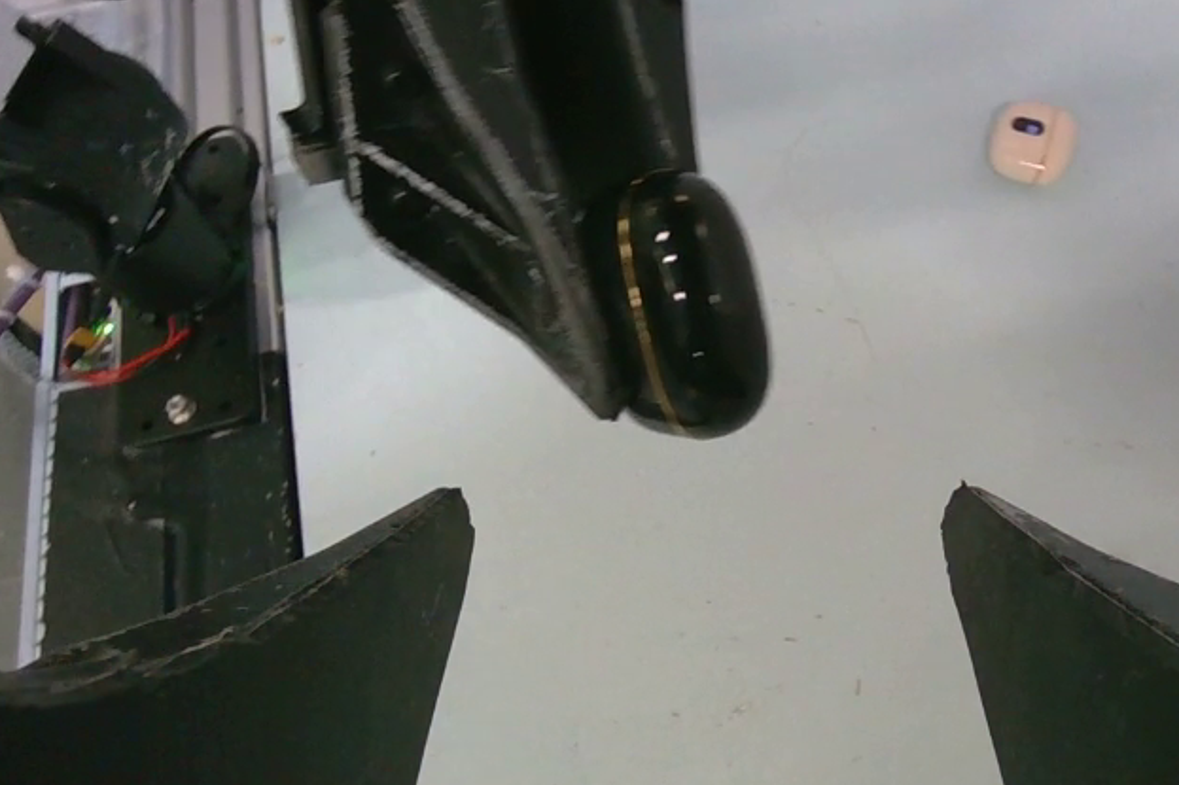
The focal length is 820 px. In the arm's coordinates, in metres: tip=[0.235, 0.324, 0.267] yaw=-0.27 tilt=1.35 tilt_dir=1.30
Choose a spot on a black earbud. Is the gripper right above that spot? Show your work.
Black earbud: pixel (665, 239)
Going straight down, the gripper lands at: (708, 693)
Offset right in the picture ≈ -0.008 m
Offset up in the picture ≈ 0.043 m
Picture right, in the arm's axes = (cos(yaw), sin(yaw)) = (cos(-0.27), sin(-0.27)) = (0.964, -0.267)
Picture up, in the arm's axes = (-sin(yaw), cos(yaw)) = (0.267, 0.964)
Move = offset right · picture right + offset up · picture up = -0.008 · (0.964, -0.267) + 0.043 · (0.267, 0.964) = (0.004, 0.044) m
Target = tip + move = (0.235, 0.324) + (0.004, 0.044) = (0.239, 0.368) m
Length of the move = √(0.004² + 0.044²) = 0.044 m
Lined up (within 0.02 m)? 0.044 ≥ 0.02, so no
